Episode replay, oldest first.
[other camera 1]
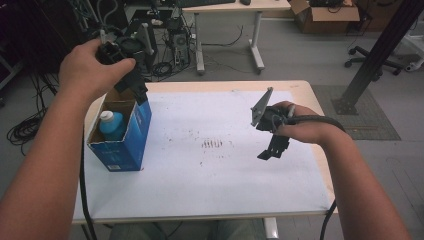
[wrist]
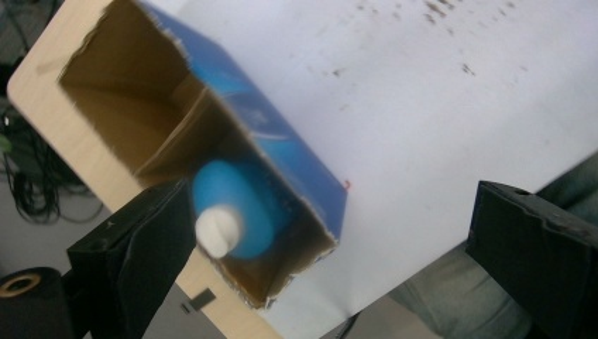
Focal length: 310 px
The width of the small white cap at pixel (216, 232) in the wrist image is 3 cm.
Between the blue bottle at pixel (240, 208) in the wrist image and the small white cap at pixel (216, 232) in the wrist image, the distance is 3 cm.
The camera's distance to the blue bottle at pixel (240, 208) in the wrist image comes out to 22 cm.
